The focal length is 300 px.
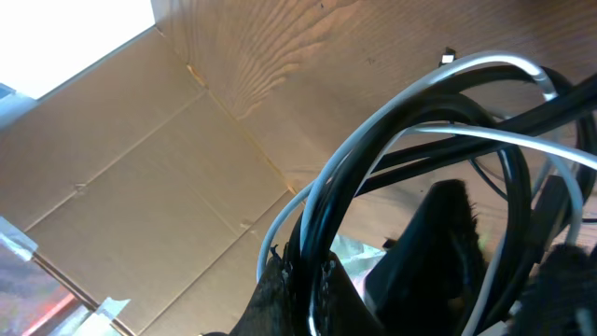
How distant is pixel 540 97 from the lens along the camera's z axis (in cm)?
20.8

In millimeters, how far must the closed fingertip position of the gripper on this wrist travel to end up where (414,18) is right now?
228

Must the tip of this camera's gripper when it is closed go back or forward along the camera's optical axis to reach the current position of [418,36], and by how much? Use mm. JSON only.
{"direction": "forward", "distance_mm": 151}

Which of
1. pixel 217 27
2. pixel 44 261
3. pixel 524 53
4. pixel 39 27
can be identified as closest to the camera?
pixel 524 53

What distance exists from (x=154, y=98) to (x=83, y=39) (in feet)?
0.657

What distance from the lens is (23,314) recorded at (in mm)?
738

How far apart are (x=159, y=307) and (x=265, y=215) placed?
384 millimetres

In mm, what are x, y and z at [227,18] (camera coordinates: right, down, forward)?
(-108, -234, 475)

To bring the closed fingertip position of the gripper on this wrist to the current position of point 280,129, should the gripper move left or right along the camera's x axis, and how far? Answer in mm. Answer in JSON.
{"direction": "left", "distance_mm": 33}

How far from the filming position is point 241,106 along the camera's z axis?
2.494ft

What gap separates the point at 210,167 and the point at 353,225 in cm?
43.3

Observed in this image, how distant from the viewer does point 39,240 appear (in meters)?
0.746

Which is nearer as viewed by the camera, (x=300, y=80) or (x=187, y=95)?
(x=300, y=80)

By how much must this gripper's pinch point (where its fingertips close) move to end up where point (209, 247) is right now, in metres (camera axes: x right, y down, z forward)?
(-0.249, 0.199, 0.778)

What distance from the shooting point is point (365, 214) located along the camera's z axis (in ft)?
2.091

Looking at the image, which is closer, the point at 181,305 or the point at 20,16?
the point at 20,16

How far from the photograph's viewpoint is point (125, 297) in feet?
2.633

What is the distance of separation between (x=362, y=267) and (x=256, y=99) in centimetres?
72.4

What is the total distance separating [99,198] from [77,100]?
0.848ft

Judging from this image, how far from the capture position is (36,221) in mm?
745

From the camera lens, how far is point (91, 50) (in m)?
0.744

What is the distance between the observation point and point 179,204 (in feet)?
2.780

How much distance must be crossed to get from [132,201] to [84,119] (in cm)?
24.3

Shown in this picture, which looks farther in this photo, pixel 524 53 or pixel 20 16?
pixel 20 16

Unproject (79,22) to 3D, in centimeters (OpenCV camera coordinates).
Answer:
(-46.9, -31.2, 65.0)

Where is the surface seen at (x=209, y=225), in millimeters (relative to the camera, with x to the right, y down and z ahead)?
(-249, 169, 873)

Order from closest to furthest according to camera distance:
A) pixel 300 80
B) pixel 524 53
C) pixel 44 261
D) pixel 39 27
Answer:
pixel 524 53 → pixel 300 80 → pixel 39 27 → pixel 44 261
